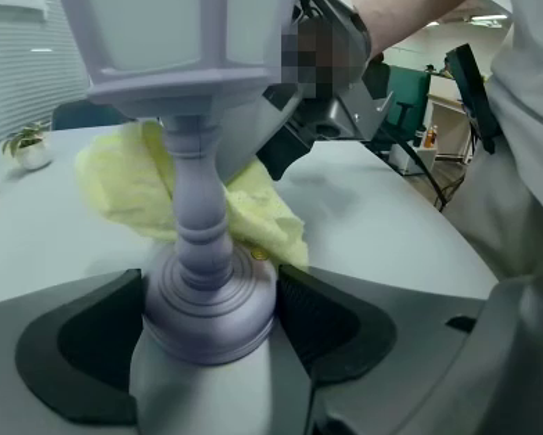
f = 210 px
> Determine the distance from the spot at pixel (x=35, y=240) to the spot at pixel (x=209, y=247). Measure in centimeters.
Roughly 18 centimeters.
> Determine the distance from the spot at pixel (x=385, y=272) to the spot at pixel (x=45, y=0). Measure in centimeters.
Roughly 130 centimeters.
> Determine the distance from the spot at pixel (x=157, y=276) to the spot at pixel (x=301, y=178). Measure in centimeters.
Roughly 19 centimeters.
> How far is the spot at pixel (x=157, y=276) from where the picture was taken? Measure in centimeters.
Roughly 8 centimeters.
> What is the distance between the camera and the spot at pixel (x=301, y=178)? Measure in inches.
Roughly 10 inches.
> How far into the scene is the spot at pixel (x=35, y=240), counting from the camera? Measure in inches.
Roughly 4 inches.
